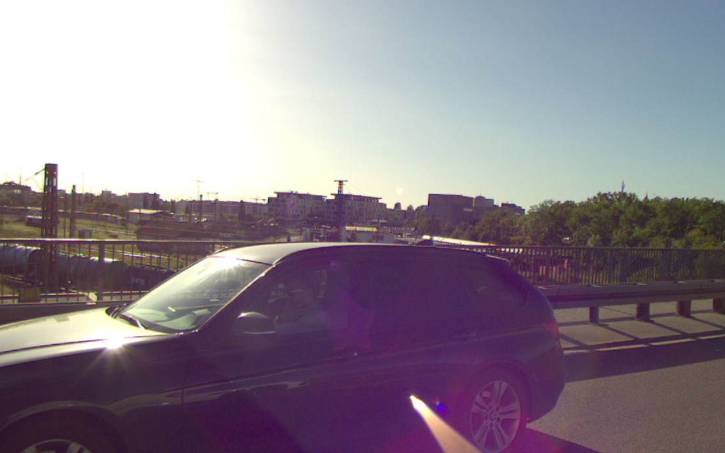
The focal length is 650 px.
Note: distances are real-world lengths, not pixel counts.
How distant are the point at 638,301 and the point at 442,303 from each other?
326 inches

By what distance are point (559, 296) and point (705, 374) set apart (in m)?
3.44

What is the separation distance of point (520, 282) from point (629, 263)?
41.9ft

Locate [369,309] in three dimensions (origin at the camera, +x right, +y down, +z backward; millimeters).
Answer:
(36, 477, -3876)

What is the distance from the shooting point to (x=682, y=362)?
26.0 ft

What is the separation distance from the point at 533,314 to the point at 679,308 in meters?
8.84

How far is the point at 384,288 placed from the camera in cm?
447

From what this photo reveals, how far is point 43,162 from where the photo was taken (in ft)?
78.8

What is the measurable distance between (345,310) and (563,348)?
186cm

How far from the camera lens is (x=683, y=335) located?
1002 centimetres

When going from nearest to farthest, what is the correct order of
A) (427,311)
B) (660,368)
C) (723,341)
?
(427,311) < (660,368) < (723,341)

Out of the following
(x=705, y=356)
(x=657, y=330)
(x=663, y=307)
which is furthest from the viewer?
(x=663, y=307)

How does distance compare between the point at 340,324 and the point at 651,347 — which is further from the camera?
the point at 651,347

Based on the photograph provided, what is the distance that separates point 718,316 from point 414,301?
31.5ft

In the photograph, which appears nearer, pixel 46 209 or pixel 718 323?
pixel 718 323

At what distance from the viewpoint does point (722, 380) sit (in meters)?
7.05

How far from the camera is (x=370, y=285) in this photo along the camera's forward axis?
398 centimetres

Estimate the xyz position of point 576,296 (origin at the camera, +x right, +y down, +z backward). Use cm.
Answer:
(163, 52, -507)

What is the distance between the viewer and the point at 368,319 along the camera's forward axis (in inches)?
152

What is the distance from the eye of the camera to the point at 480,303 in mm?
4410

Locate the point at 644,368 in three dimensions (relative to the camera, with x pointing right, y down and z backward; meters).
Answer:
(3.10, 1.51, -7.38)

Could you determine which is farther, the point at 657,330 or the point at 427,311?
the point at 657,330

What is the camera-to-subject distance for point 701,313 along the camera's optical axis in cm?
1217
